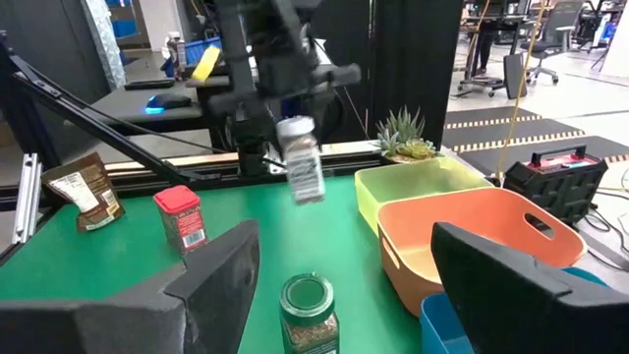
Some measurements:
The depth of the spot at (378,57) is 2.2 metres.
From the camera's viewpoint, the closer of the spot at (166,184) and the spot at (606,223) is the spot at (166,184).
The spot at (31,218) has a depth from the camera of 0.5 metres.
